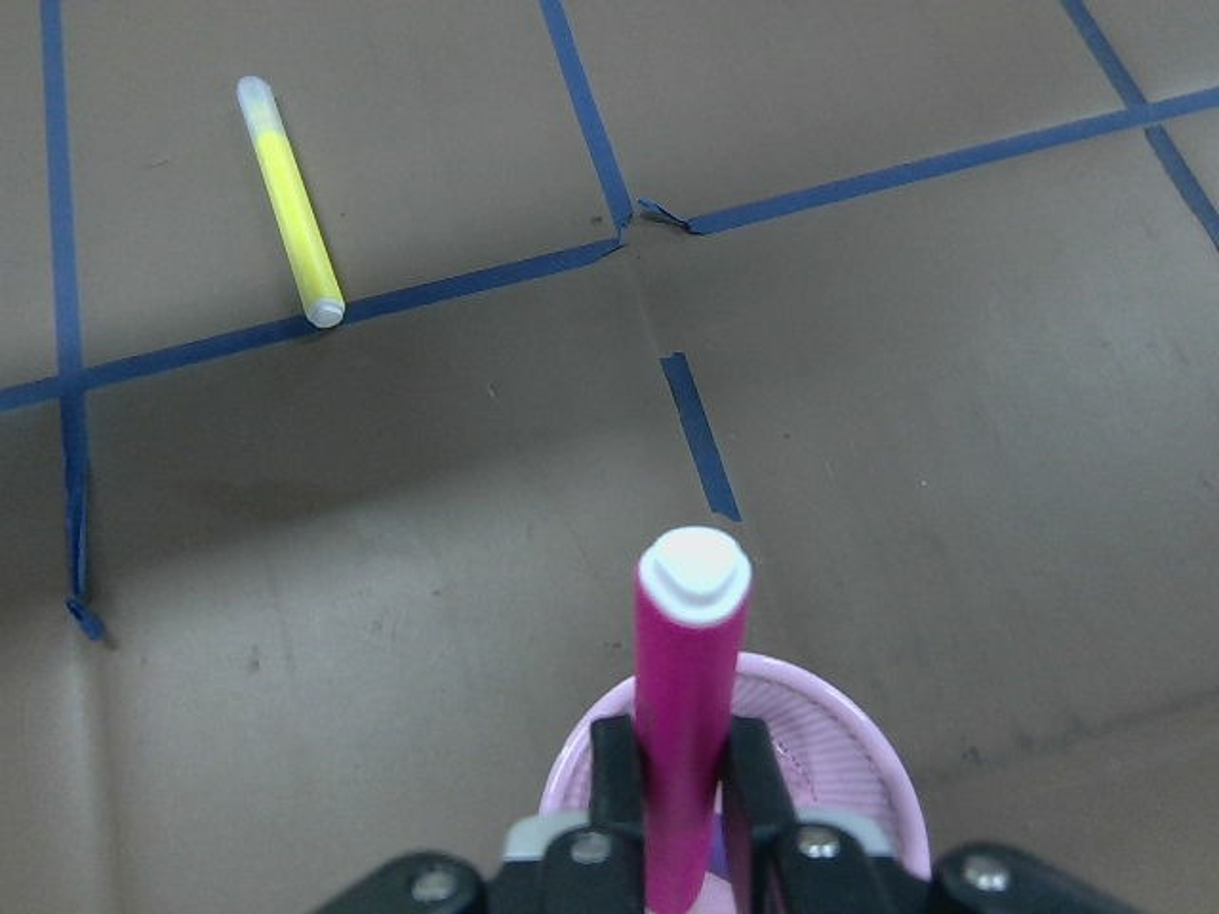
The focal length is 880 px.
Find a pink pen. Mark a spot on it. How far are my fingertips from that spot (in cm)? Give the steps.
Where the fingertips would meet: at (679, 782), depth ≈ 16.0 cm
Pink pen: at (692, 581), depth ≈ 11.8 cm
Forward = object depth − fingertip depth = 11.8 − 16.0 = -4.2 cm
Right of the fingertips ≈ -0.1 cm
Down from the fingertips ≈ -4.3 cm
Straight-line distance = √(forward² + right² + down²) = √((-4.2)² + (-0.1)² + (-4.3)²) = 6.0 cm
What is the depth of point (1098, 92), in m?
0.401
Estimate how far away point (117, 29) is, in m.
0.430
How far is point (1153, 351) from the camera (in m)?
0.353
